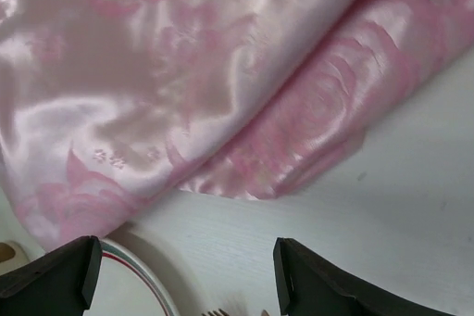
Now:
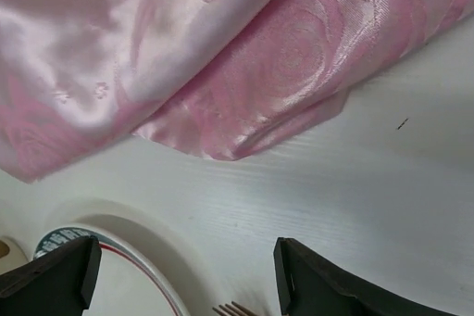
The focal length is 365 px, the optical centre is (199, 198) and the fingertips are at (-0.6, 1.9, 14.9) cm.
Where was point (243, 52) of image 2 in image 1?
[276, 111]
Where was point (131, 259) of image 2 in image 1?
[131, 265]
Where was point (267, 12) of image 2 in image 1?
[294, 79]
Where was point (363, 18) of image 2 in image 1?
[370, 73]
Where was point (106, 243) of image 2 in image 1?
[109, 251]
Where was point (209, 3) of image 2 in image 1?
[249, 75]
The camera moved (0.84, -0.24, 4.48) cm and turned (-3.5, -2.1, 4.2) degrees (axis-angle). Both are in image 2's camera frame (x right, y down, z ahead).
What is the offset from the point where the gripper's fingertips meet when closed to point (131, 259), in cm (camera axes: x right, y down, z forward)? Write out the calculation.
Match in image 1: (131, 265)
Lens distortion: small
Corrected for the turn = (131, 265) rotated by (3.5, 2.1, -4.2) degrees = (150, 246)
Shift in x = 150 − 131 = 19 px
Pixels from centre = 150 − 199 = -49 px
Depth = (focal length × move right − pixels from centre × move ahead) / shift = (365 × 0.84 − (-49) × 4.48) / 19 = (306.6 − (-219.52)) / 19 = 526.12 / 19 = 27.7 cm
Right of the camera = (x − centre x) × depth / focal length = (131 − 199) × 27.7 / 365 = -5.2 cm
Down from the camera = (y − centre y) × depth / focal length = (259 − 198) × 27.7 / 365 = 4.6 cm
Offset = (right, down, depth) − fingertips = (-5.2, 4.6, 27.7) − (-0.6, 1.9, 14.9) = (-4.6, 2.7, 12.8) cm
Between the fingers? no
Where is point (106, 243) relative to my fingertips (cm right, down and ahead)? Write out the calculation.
Match in image 1: (109, 251)
Lens distortion: small
Corrected for the turn = (109, 251) rotated by (3.5, 2.1, -4.2) degrees = (127, 234)
Shift in x = 127 − 106 = 21 px
Pixels from centre = 127 − 199 = -72 px
Depth = (focal length × move right − pixels from centre × move ahead) / shift = (365 × 0.84 − (-72) × 4.48) / 21 = (306.6 − (-322.56)) / 21 = 629.16 / 21 = 30.0 cm
Right of the camera ≈ -7.8 cm
Down from the camera ≈ 3.7 cm
Offset = (right, down, depth) − fingertips = (-7.8, 3.7, 30.0) − (-0.6, 1.9, 14.9) = (-7.2, 1.8, 15.1) cm
Between the fingers? no
